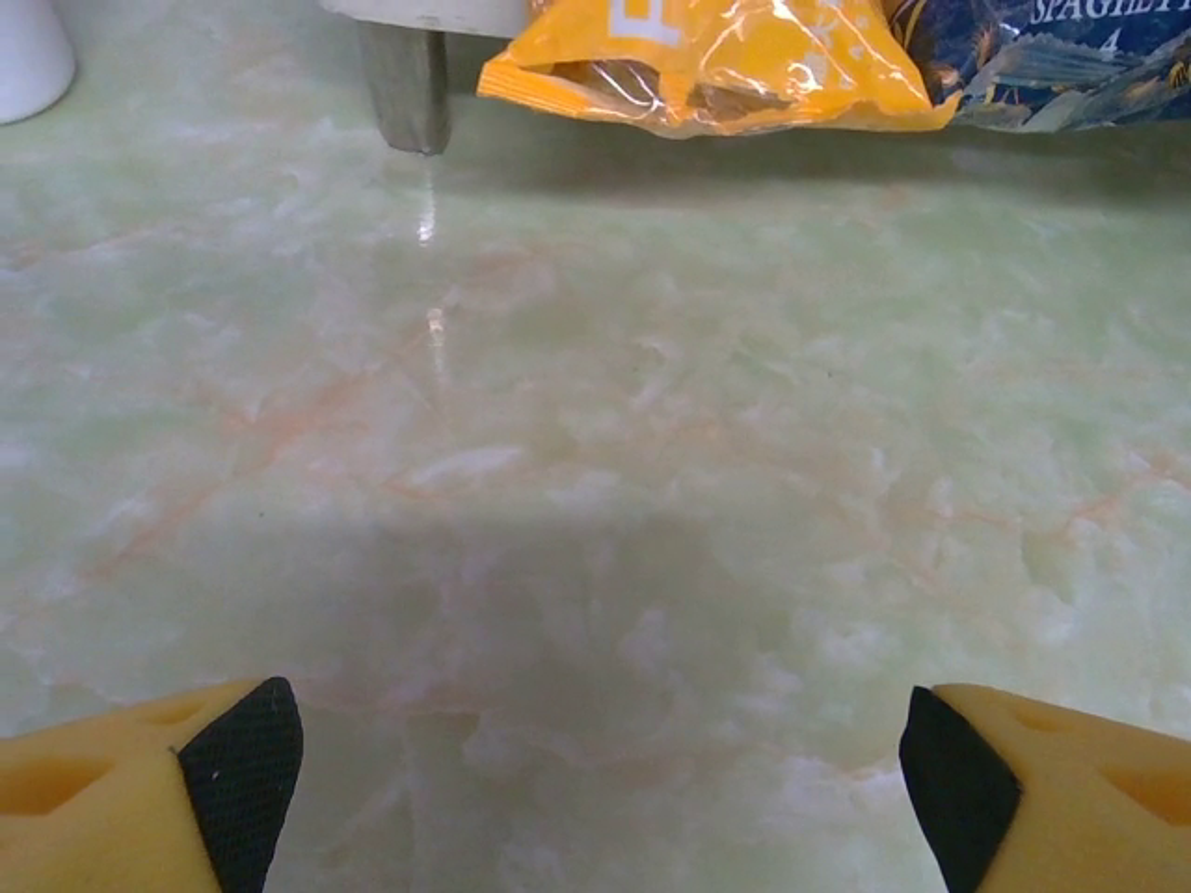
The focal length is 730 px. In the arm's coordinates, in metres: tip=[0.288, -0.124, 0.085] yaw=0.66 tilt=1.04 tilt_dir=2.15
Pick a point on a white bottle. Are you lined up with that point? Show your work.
White bottle: at (34, 47)
Spot straight below the gripper: (558, 747)
Gap right in the picture ≈ -0.163 m
Gap up in the picture ≈ 0.182 m
Picture right, in the arm's axes = (cos(yaw), sin(yaw)) = (cos(0.66), sin(0.66)) = (0.790, 0.613)
Picture up, in the arm's axes = (-sin(yaw), cos(yaw)) = (-0.613, 0.790)
Move = gap right × picture right + gap up × picture up = -0.163 × (0.790, 0.613) + 0.182 × (-0.613, 0.790) = (-0.240, 0.044) m
Target = tip + move = (0.288, -0.124) + (-0.240, 0.044) = (0.048, -0.080) m
Distance to move = √((-0.240)² + 0.044²) = 0.244 m
Lined up (within 0.02 m)? 0.244 ≥ 0.02, so no
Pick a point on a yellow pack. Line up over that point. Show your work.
Yellow pack: at (663, 66)
Spot straight below the gripper: (558, 747)
Gap right in the picture ≈ 0.007 m
Gap up in the picture ≈ 0.107 m
Picture right, in the arm's axes = (cos(yaw), sin(yaw)) = (cos(0.66), sin(0.66)) = (0.790, 0.613)
Picture up, in the arm's axes = (-sin(yaw), cos(yaw)) = (-0.613, 0.790)
Move = gap right × picture right + gap up × picture up = 0.007 × (0.790, 0.613) + 0.107 × (-0.613, 0.790) = (-0.060, 0.089) m
Target = tip + move = (0.288, -0.124) + (-0.060, 0.089) = (0.228, -0.035) m
Distance to move = √((-0.060)² + 0.089²) = 0.107 m
Already lined up (within 0.02 m)? 0.107 ≥ 0.02, so no
